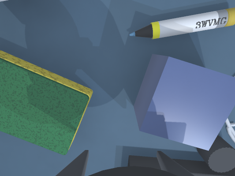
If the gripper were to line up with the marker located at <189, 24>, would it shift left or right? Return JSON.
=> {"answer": "right"}
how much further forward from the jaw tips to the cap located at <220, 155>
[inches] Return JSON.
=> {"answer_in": 0.6}
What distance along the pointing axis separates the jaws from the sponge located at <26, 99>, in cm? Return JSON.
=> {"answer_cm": 1.9}
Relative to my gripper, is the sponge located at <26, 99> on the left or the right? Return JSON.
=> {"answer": "left"}
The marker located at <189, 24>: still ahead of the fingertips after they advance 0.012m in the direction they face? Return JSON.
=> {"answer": true}
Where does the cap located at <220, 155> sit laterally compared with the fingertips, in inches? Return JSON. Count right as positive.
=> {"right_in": 4.0}
